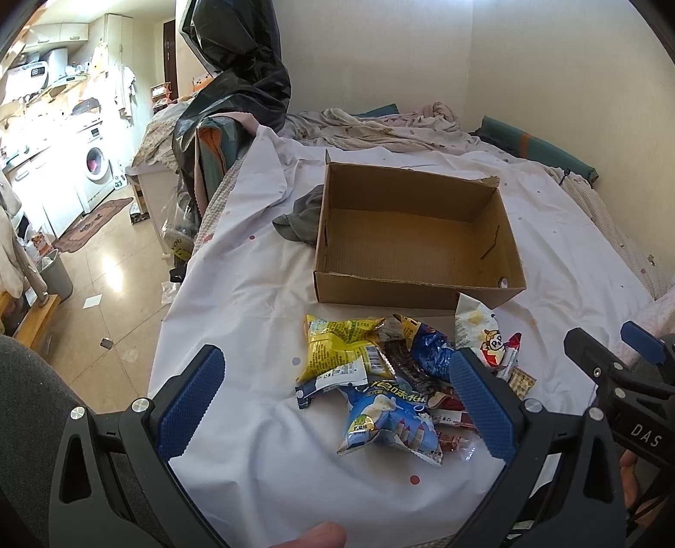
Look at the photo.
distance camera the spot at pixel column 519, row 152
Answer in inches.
43.8 in
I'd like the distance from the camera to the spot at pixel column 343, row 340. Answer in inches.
10.8 in
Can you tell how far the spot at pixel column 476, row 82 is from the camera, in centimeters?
135.8 cm
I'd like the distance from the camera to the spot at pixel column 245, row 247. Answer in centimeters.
44.6 cm
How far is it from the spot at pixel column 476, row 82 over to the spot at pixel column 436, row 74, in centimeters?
31.1 cm
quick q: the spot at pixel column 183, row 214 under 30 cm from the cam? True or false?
False
